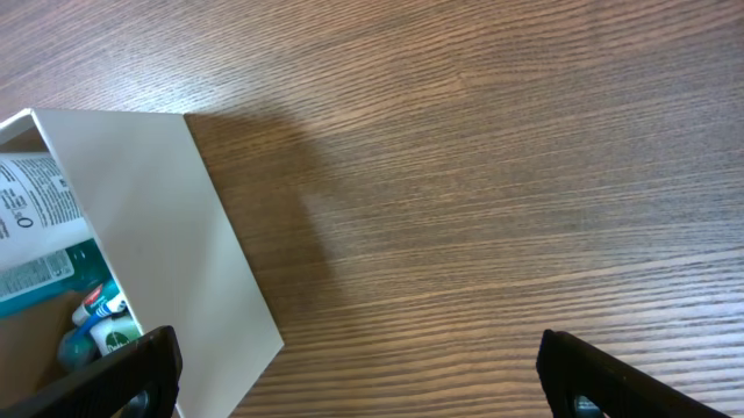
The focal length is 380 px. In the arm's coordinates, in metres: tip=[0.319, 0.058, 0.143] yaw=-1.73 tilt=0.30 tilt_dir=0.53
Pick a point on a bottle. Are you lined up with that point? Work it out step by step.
Bottle: pixel (68, 271)
Going straight down, the gripper lands at: (415, 215)
Error right in the image ≈ -0.232 m
Error up in the image ≈ -0.042 m
Image right, in the arm's axes = (cos(yaw), sin(yaw)) = (cos(-1.73), sin(-1.73)) = (-0.159, -0.987)
Image up, in the arm's axes = (-sin(yaw), cos(yaw)) = (0.987, -0.159)
Move = error right × image right + error up × image up = -0.232 × (-0.159, -0.987) + (-0.042) × (0.987, -0.159) = (-0.005, 0.236) m
New position = tip + move = (0.319, 0.058) + (-0.005, 0.236) = (0.314, 0.294) m
Distance to move = √((-0.005)² + 0.236²) = 0.236 m
Lined up (within 0.02 m)? 0.236 ≥ 0.02, so no
